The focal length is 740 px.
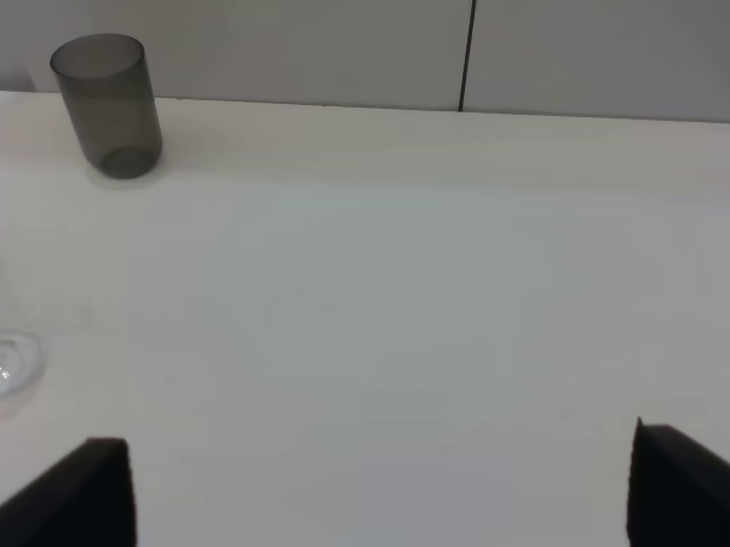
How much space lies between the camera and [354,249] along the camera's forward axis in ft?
1.778

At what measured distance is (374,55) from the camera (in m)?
0.654

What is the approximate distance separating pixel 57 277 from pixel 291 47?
0.287 meters

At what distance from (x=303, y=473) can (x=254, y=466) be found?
0.091 feet

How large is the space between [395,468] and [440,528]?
0.041m

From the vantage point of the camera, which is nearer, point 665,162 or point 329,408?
point 329,408

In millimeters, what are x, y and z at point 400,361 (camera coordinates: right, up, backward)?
(22, -56, -470)

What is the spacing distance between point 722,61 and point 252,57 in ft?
1.335

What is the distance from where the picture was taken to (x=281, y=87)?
681 mm

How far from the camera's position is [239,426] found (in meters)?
0.432

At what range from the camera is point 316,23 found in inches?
24.97

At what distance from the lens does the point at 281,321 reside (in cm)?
48.9

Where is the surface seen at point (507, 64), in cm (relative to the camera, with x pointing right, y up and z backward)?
(12.5, 18.3, -65.4)

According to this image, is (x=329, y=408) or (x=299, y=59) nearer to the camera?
(x=329, y=408)

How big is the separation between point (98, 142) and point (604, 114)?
17.40 inches

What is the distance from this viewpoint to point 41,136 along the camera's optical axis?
634mm

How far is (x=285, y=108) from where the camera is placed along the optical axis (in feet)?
2.242

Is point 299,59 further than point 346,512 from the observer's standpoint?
Yes

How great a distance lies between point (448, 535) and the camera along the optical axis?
392 mm

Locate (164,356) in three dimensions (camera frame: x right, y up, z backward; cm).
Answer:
(-12.7, -5.2, -46.6)

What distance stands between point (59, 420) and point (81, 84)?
9.68 inches
